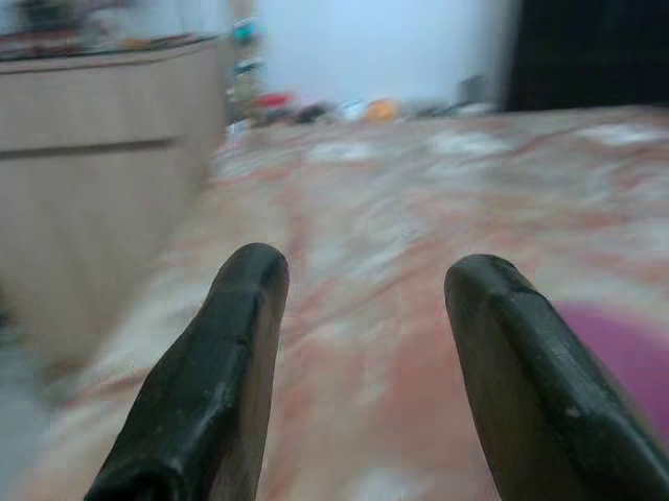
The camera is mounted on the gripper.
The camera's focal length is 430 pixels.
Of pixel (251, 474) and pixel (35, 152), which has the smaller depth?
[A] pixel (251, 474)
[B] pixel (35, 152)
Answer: A
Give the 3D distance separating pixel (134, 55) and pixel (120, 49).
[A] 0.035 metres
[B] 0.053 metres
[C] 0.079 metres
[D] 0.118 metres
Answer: B
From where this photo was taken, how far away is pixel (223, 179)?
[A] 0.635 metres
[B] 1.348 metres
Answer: A
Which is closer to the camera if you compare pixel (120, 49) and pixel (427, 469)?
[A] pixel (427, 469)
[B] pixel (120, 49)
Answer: A
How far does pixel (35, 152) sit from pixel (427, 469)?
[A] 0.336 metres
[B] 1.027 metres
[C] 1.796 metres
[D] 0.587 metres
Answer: B
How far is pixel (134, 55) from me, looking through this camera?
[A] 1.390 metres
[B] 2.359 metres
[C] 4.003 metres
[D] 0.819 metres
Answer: D
